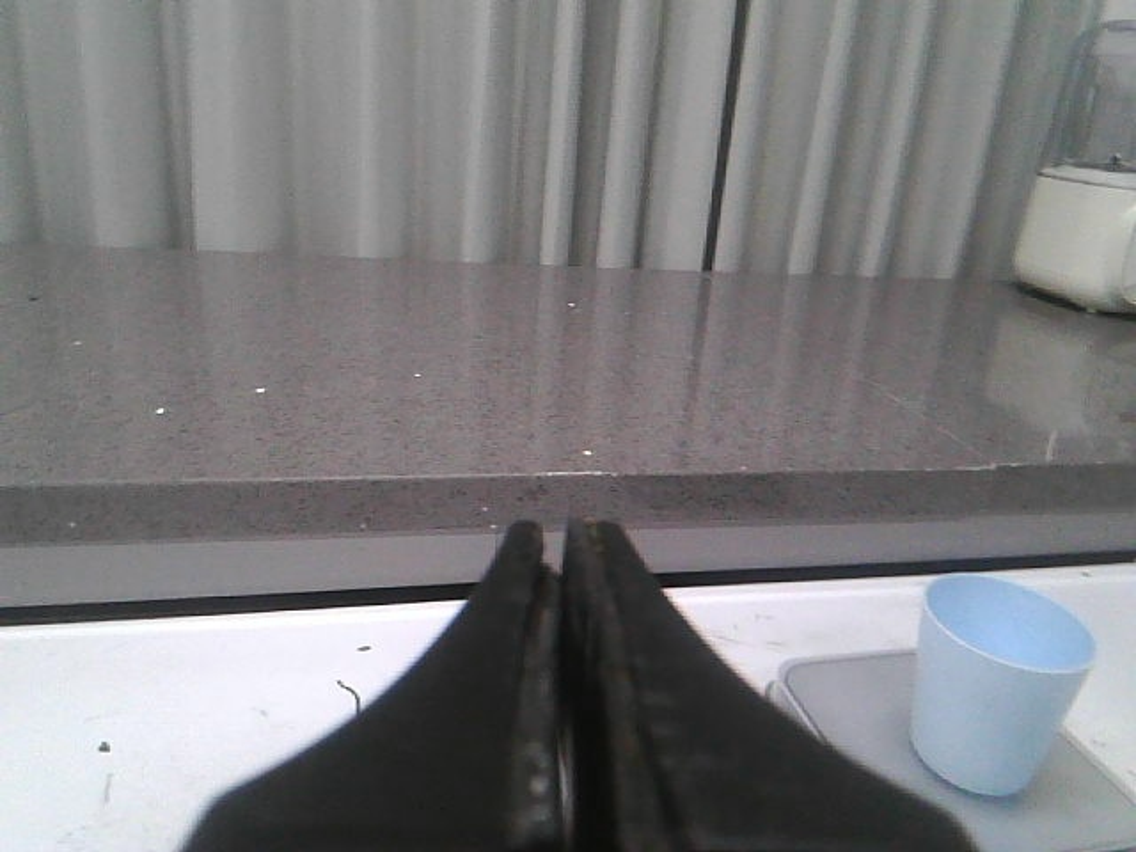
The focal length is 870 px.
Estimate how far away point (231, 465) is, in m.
0.553
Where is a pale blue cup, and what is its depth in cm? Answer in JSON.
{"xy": [1007, 622], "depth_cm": 44.1}
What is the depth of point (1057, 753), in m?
0.455
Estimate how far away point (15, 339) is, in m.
0.733
